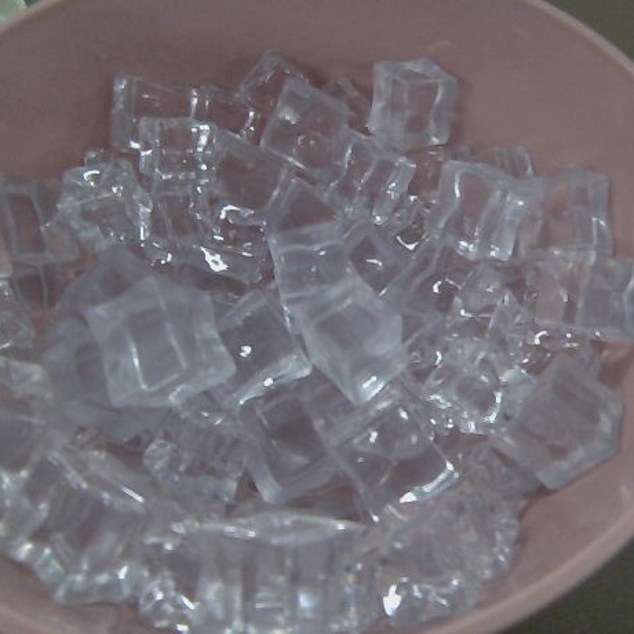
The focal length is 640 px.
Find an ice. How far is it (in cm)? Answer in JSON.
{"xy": [161, 350], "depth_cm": 14.9}
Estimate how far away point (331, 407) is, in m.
0.163
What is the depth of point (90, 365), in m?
0.146
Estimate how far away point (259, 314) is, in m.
0.168
